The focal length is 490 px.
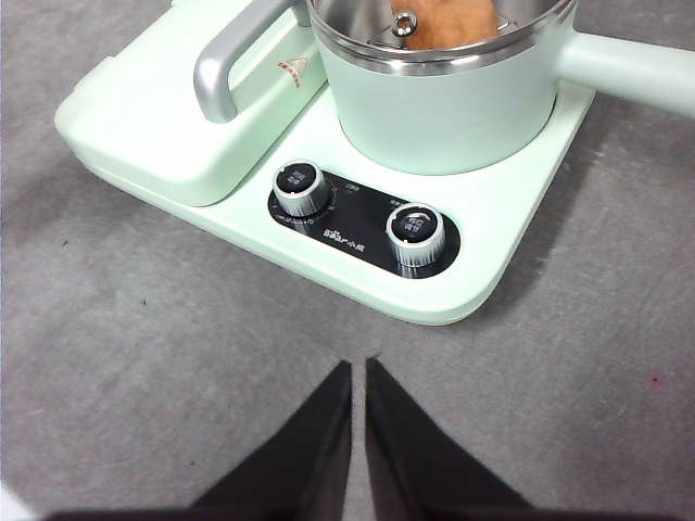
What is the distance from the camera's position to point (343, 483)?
106 millimetres

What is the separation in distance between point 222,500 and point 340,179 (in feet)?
0.913

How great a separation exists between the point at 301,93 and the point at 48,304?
0.856 feet

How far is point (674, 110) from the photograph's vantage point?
10.19 inches

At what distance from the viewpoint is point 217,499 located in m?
0.069

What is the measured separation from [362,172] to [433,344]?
126mm

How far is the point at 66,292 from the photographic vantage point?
396 millimetres

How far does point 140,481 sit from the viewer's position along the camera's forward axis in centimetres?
30.5

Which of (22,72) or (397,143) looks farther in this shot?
(22,72)

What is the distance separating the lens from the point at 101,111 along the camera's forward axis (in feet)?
1.208

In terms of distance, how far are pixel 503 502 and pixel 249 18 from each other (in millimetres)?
336

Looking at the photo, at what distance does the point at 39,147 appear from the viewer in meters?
0.504

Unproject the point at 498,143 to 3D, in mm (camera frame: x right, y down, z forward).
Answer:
(89, -72, 306)

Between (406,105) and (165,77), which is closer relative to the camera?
(406,105)

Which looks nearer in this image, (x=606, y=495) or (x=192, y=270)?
(x=606, y=495)

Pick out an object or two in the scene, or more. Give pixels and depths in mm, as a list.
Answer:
- potato [451,20]: 278 mm
- steamer [445,103]: 272 mm

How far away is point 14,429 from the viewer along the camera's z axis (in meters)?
0.339

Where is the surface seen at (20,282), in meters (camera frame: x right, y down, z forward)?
(-0.281, 0.020, 0.411)
